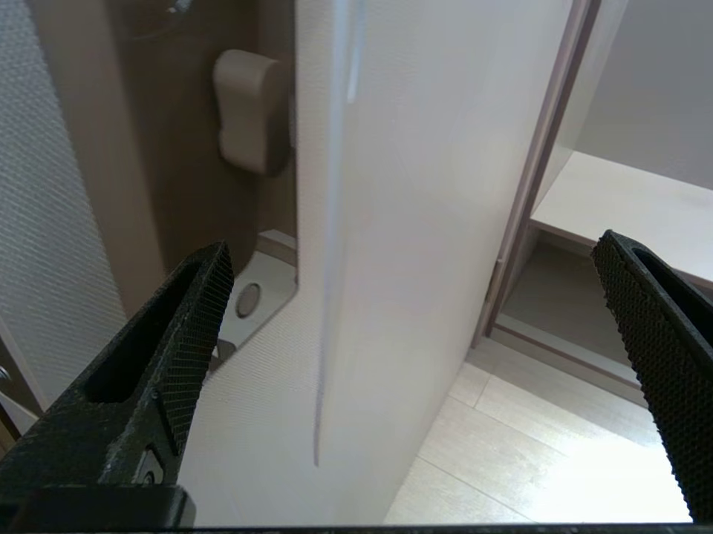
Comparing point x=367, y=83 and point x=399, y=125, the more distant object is point x=399, y=125.
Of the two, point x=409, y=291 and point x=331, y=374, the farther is point x=409, y=291.
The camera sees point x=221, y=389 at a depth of 0.25 m.
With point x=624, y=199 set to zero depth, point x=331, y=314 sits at -0.86 m.
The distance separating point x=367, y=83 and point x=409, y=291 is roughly 0.28 m.
